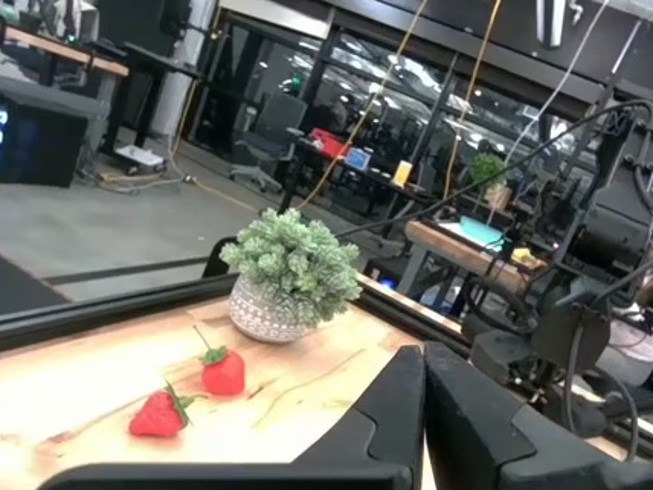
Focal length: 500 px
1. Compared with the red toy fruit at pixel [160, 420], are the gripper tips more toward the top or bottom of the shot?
top
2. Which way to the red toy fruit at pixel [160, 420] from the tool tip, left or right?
left
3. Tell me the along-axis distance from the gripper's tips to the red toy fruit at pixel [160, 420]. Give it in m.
about 0.192 m
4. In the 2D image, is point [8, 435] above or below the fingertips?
below
